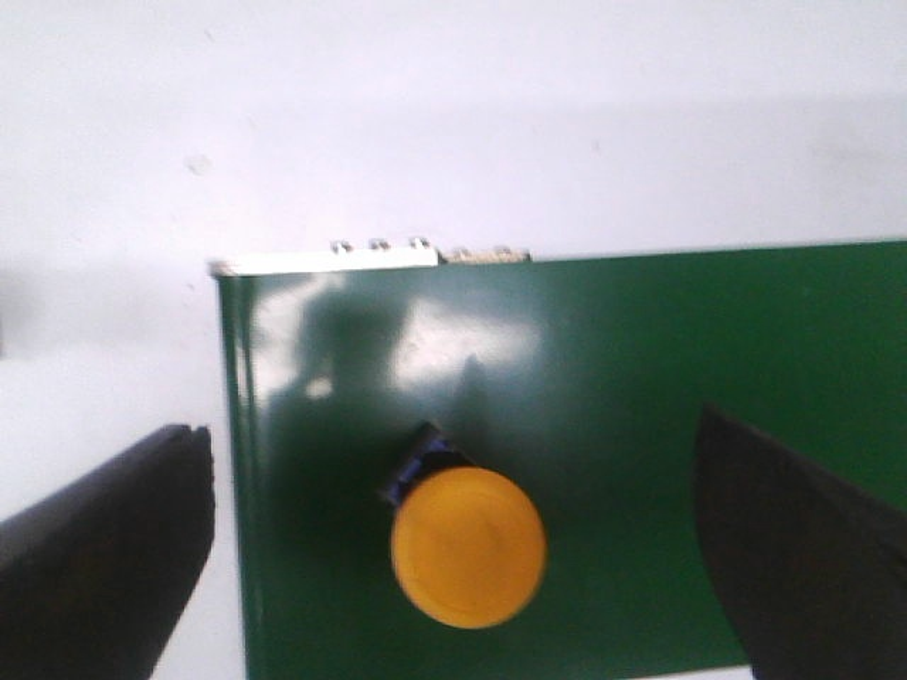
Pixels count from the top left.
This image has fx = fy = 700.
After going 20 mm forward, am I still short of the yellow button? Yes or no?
yes

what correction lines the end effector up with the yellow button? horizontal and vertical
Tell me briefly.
Move 4 mm to the right and 36 mm down.

